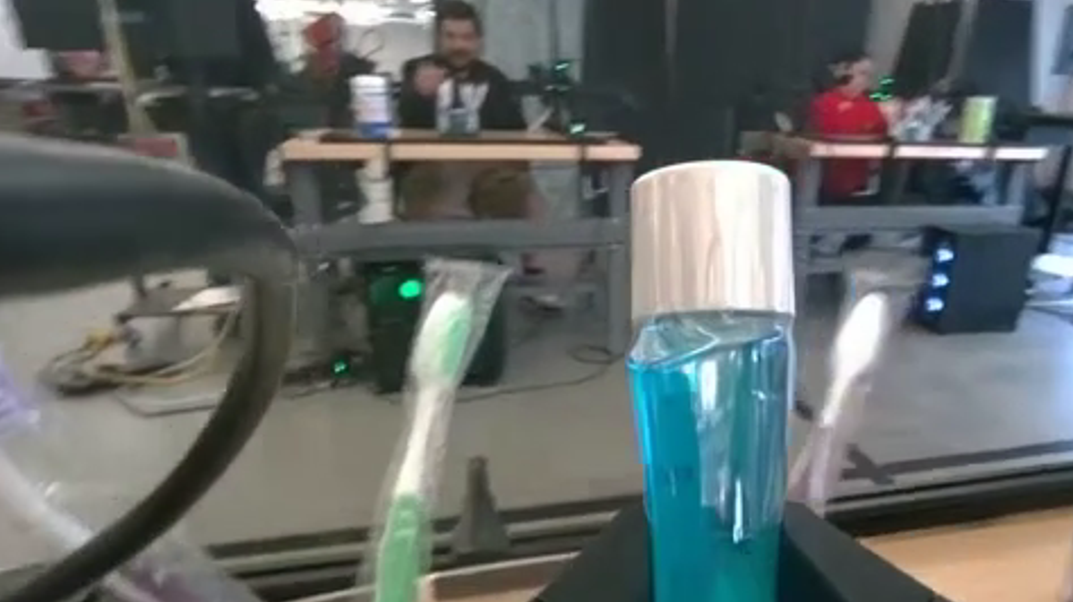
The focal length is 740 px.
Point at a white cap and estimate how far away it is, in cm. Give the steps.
Position in the image: (711, 254)
Edge pixels: (632, 241), (790, 236)
Span in pixels = sqrt((790 - 632)^2 + (241 - 236)^2) = 158 px
True span ≈ 2.1 cm
Distance from the camera = focal length * true span / span in pixels = 740 * 2.1 / 158 = 9.8 cm
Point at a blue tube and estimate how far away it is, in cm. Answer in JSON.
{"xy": [711, 358], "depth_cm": 9.3}
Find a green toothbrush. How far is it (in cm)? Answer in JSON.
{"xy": [444, 340], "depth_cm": 22.9}
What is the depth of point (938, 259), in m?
3.582
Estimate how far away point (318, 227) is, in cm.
289.1
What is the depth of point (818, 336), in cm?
370.7
